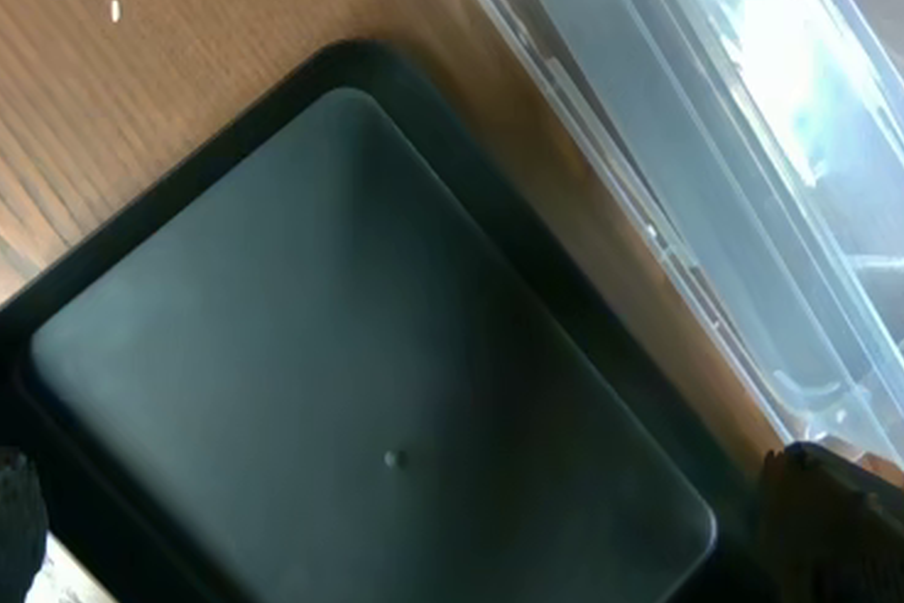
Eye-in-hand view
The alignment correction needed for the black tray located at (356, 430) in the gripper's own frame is 0.015 m left and 0.137 m down.
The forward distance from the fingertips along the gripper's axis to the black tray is 0.163 m.
